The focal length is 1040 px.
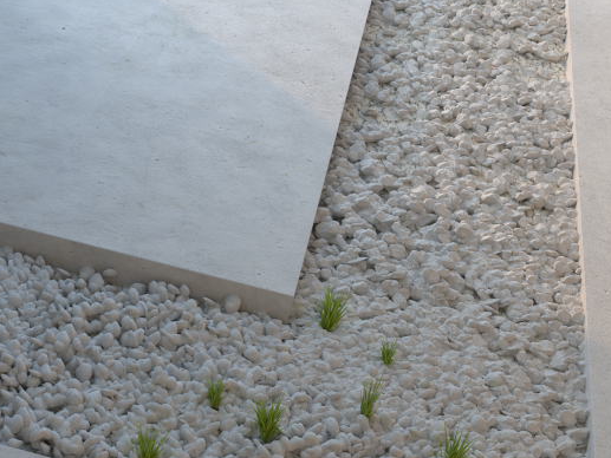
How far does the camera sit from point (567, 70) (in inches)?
175

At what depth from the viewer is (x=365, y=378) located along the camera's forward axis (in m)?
2.73

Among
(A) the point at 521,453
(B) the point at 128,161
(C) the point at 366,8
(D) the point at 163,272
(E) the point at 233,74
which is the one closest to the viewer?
(A) the point at 521,453

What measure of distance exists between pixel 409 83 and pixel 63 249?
174cm

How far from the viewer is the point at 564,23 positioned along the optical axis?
15.6 feet

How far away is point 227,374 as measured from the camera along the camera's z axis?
2.66 metres

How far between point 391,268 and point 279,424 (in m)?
0.74

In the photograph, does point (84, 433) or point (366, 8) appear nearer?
point (84, 433)

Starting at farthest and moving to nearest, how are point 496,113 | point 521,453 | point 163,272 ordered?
1. point 496,113
2. point 163,272
3. point 521,453

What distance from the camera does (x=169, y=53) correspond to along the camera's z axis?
3759mm

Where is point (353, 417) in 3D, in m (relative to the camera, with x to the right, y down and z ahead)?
(0.12, 0.47, 2.60)

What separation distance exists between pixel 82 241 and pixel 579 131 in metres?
1.99

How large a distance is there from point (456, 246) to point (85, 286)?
3.78ft

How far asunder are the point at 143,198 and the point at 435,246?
0.91 m

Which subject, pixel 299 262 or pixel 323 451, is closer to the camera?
pixel 323 451

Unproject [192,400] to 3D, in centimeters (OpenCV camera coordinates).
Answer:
(-28, 43, 256)

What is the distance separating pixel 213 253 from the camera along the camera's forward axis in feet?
9.57

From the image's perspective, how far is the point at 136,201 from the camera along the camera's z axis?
3039 mm

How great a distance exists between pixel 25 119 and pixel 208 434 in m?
1.30

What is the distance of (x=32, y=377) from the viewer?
98.4 inches

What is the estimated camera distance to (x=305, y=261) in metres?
3.11

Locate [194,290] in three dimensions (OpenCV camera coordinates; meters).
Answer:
(-0.31, 0.17, 2.88)
